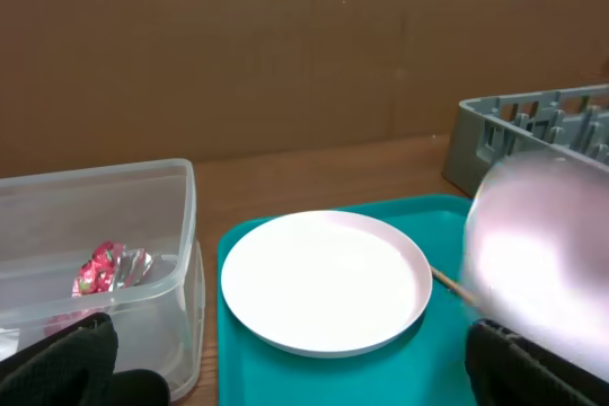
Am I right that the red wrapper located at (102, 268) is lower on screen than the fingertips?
Nope.
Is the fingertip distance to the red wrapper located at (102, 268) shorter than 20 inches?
yep
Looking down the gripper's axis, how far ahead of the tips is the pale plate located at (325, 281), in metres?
The pale plate located at (325, 281): 0.203 metres.
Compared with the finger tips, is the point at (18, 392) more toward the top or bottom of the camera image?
The point at (18, 392) is nearer the bottom of the camera image than the finger tips.
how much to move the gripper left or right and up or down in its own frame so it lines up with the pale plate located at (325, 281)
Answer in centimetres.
The sideways and vertical offset from the gripper's axis to the pale plate located at (325, 281) is 3.0 centimetres to the right and 14.1 centimetres down.
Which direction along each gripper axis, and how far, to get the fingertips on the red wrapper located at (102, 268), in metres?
The gripper should go 0.173 metres to the left, 0.126 metres down and 0.199 metres forward.
